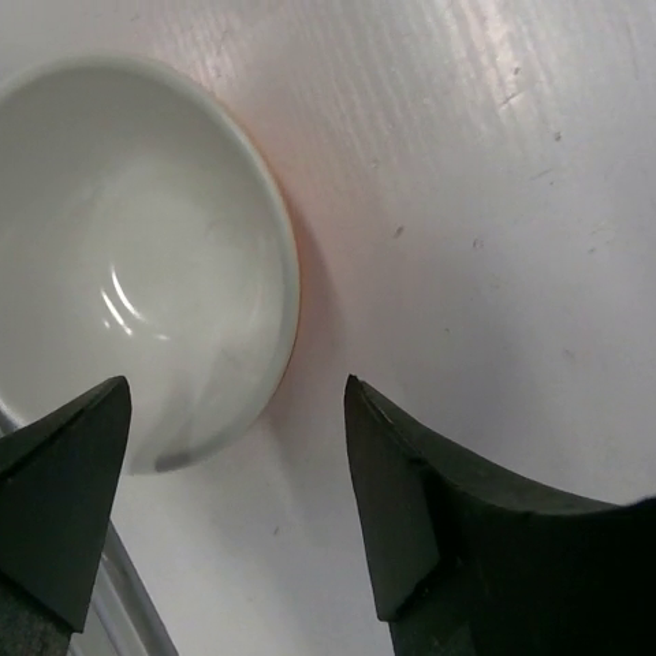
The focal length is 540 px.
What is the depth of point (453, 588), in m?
0.068
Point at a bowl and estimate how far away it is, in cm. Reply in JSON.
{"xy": [114, 239], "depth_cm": 20.7}
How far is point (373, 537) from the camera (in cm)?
11.3
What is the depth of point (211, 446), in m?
0.176
